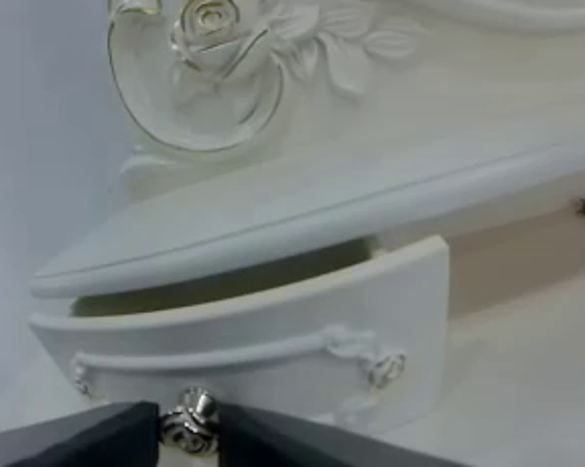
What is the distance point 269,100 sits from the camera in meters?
0.202

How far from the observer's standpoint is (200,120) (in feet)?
0.686

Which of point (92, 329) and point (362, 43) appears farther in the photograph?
point (362, 43)

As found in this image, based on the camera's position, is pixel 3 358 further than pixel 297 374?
Yes

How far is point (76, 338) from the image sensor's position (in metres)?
0.099

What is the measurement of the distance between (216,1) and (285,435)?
220 mm

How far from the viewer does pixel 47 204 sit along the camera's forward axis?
0.849 ft

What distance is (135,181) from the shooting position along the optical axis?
0.223m

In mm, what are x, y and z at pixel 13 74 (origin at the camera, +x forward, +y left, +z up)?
(203, 263, 172)

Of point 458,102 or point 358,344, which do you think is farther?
point 458,102

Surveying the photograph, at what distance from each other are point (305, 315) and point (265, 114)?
0.499ft

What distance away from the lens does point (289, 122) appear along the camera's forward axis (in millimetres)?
214

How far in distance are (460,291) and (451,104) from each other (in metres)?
0.125

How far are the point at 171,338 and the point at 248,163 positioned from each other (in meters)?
0.153

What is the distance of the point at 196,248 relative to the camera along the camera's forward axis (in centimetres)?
9.9

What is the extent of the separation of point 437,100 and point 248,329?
204mm

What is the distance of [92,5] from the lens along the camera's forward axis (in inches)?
7.63

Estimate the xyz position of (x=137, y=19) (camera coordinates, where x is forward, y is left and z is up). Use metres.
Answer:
(0.173, 0.097, 0.155)

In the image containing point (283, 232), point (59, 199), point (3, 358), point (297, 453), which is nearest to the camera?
point (297, 453)

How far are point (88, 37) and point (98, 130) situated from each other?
8.7 centimetres

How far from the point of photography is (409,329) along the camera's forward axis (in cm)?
11.2

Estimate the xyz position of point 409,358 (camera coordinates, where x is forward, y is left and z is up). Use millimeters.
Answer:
(115, -46, -46)

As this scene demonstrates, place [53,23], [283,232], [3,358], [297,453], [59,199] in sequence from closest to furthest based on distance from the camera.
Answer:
[297,453] → [283,232] → [53,23] → [59,199] → [3,358]
